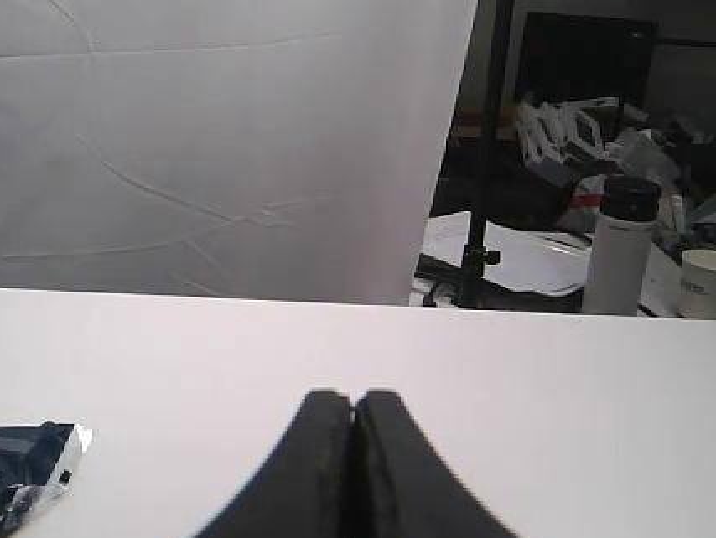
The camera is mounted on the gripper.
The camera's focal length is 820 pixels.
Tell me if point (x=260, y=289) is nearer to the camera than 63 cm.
no
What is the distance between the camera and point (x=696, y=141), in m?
about 3.15 m
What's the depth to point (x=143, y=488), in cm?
about 46 cm
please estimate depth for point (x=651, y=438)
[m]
about 0.55 m
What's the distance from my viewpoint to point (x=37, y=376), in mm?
about 562 mm
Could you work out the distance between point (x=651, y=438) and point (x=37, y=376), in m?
about 0.41 m
